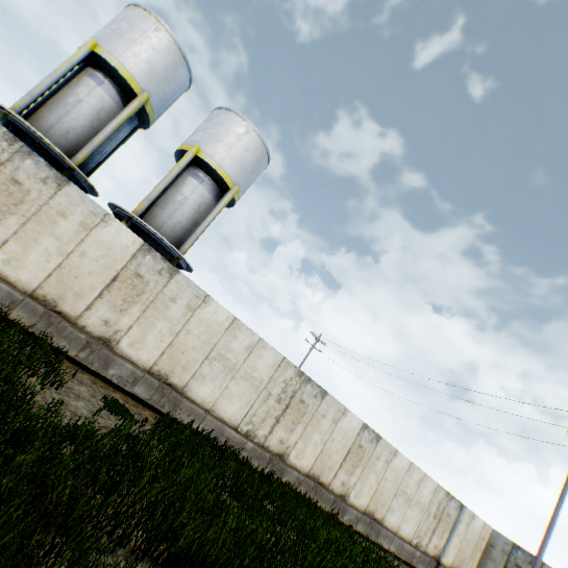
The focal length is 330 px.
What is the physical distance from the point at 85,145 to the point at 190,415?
12.0 m

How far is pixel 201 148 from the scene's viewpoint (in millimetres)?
16208

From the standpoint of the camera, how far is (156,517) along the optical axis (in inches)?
163

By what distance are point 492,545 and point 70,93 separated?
98.3ft

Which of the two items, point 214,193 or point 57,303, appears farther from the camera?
point 214,193

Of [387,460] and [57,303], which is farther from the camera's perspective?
[387,460]

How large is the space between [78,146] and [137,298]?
908 cm

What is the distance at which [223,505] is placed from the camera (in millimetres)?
6022

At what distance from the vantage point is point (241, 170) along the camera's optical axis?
1709 centimetres

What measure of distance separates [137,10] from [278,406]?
18017mm

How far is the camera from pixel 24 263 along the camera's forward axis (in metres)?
8.14

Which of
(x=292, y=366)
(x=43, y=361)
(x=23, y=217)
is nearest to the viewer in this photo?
(x=43, y=361)

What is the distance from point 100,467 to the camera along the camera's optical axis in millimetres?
4873

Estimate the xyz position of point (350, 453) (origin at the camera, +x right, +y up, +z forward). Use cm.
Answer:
(267, -688, 1364)

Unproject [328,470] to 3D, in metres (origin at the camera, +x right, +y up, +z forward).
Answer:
(1.72, -7.30, 13.14)

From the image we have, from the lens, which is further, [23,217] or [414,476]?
[414,476]

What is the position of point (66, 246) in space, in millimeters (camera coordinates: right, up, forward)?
(-5800, 989, 8569)

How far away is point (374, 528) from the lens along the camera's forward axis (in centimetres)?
1440

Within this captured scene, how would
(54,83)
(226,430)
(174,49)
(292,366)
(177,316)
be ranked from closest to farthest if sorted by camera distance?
(177,316) < (226,430) < (292,366) < (54,83) < (174,49)

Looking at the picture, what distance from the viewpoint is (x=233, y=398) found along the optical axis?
11.1 meters

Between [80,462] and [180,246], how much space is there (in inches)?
487

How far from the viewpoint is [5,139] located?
786 centimetres

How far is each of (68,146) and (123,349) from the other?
9964 mm
